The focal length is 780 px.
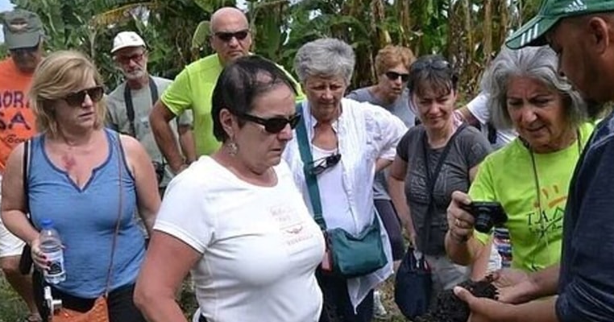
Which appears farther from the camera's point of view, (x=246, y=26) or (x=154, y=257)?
(x=246, y=26)

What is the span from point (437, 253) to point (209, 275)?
142cm

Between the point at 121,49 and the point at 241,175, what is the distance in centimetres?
286

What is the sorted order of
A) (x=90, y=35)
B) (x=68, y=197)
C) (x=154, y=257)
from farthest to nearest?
1. (x=90, y=35)
2. (x=68, y=197)
3. (x=154, y=257)

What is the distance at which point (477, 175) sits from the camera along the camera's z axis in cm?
262

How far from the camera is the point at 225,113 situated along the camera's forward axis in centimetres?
227

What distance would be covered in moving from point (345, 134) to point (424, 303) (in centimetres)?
78

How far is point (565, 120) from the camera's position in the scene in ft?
7.74

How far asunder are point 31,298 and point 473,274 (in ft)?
8.77

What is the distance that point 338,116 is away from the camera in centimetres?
338

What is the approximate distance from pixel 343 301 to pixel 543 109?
126 cm

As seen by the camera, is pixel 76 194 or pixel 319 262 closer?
pixel 319 262

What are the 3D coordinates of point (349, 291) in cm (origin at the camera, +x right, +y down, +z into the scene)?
(17, 53, 320)

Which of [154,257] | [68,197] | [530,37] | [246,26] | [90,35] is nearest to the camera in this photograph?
[530,37]

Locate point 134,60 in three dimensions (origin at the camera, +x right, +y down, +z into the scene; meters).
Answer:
(-1.07, -0.62, 4.87)

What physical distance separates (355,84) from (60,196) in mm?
8859

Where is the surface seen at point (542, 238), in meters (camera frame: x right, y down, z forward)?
(0.73, 0.24, 2.41)

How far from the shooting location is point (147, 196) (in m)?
3.00

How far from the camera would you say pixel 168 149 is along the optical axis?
4.51 metres

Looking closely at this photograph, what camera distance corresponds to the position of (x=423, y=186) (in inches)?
130

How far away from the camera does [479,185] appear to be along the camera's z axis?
257 centimetres

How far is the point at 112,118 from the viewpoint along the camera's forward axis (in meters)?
4.94

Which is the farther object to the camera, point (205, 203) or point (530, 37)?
point (205, 203)
